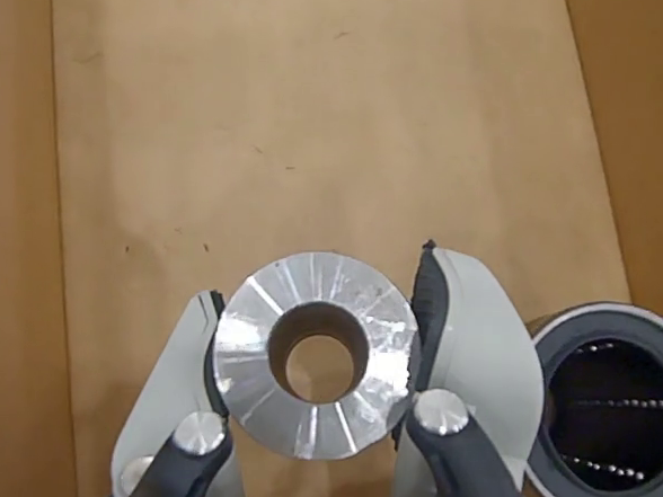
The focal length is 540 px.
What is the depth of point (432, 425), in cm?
8.7
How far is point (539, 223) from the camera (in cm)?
20.0
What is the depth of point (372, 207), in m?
0.198
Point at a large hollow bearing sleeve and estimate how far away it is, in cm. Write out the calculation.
Position in the image: (309, 293)
Endpoints: (298, 458), (327, 253)
Apparent span = √((327 - 298)² + (458 - 253)²) = 207 px
Real span ≈ 4.1 cm
Depth = focal length · real span / apparent span = 540 · 4.1 / 207 = 10.7 cm
